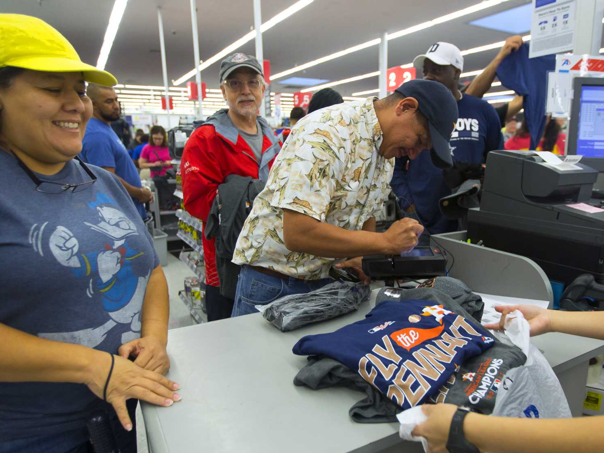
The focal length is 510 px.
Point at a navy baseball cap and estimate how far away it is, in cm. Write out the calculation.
Location: (435, 115)
Opposite edges: (424, 80), (450, 166)
Apparent size = √((450 - 424)² + (166 - 80)²) = 90 px
Physical size ≈ 20.6 cm
Distance from the camera = focal length · physical size / apparent size = 510 · 20.6 / 90 = 116.7 cm
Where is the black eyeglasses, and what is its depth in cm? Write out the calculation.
Location: (56, 184)
Opposite edges: (14, 159), (94, 182)
Apparent size = √((94 - 14)² + (182 - 159)²) = 83 px
Physical size ≈ 14.1 cm
Distance from the camera = focal length · physical size / apparent size = 510 · 14.1 / 83 = 86.6 cm
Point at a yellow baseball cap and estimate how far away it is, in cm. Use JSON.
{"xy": [26, 48], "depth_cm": 80.2}
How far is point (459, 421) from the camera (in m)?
0.669
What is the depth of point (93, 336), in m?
0.878
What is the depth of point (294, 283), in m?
1.265
